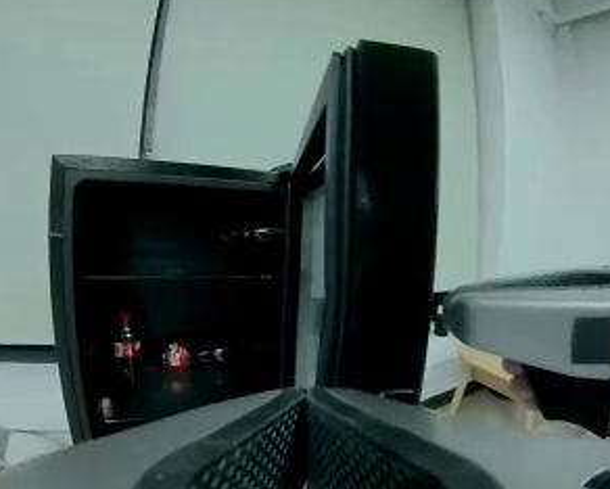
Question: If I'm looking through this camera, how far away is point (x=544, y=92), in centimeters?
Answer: 180.1 cm, roughly.

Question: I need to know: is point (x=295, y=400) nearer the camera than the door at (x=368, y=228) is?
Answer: yep

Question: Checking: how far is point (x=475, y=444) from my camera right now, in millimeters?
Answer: Roughly 63 mm from the viewpoint.

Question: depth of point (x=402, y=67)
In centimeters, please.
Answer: About 12.4 cm.

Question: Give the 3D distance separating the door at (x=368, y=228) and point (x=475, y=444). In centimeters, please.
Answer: 8.5 cm

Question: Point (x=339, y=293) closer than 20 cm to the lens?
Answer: yep

